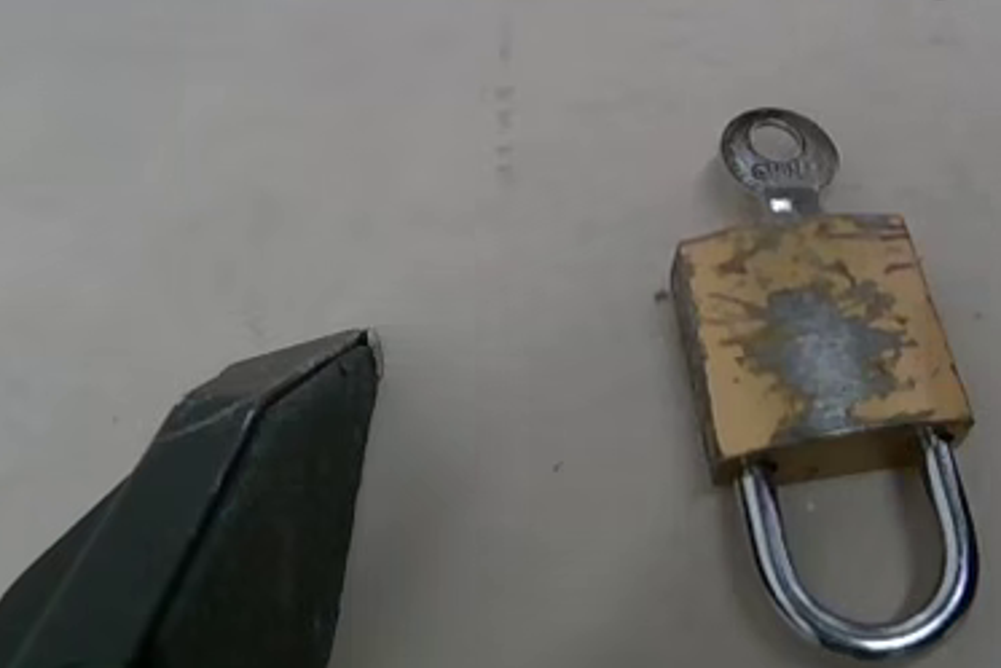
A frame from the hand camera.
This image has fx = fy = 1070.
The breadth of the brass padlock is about 2 cm.
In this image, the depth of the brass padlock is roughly 9 cm.
